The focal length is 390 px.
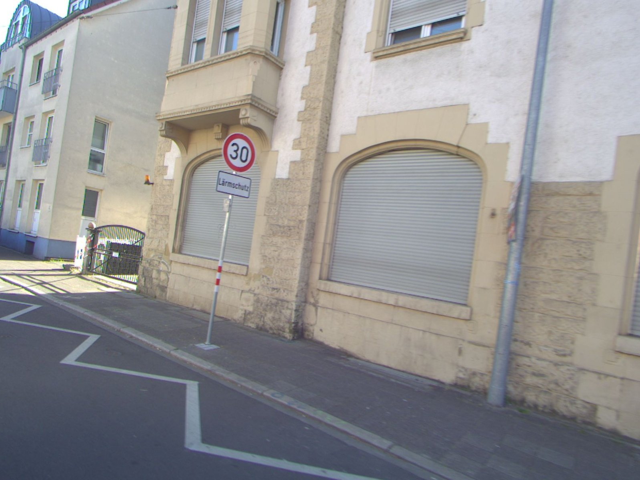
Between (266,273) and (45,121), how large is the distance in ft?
47.7

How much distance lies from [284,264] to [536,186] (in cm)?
419

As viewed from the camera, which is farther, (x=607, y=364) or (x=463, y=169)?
(x=463, y=169)

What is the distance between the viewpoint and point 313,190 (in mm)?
7218

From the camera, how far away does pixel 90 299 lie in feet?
29.1

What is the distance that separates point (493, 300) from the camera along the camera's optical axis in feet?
18.2

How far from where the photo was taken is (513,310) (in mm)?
5081

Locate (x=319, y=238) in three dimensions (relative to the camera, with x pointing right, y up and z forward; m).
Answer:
(-0.02, 0.03, 7.34)

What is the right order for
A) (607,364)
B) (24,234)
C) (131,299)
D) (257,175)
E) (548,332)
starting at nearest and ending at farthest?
(607,364) < (548,332) < (257,175) < (131,299) < (24,234)

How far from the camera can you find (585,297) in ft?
16.3

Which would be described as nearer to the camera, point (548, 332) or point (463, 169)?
point (548, 332)

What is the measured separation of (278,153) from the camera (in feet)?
25.4

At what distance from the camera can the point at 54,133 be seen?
49.4 feet

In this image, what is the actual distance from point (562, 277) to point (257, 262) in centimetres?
505

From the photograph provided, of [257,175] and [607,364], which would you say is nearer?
[607,364]

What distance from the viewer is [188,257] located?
9017 mm

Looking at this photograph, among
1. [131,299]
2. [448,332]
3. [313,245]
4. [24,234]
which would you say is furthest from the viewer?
[24,234]

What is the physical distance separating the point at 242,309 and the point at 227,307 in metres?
0.47

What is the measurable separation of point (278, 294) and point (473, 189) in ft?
12.3

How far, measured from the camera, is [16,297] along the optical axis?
312 inches

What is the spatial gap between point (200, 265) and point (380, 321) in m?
4.36

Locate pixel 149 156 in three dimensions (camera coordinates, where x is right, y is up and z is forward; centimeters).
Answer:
(-762, 359, 1741)

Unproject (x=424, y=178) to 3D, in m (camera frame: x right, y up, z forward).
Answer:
(1.69, 0.95, 6.51)
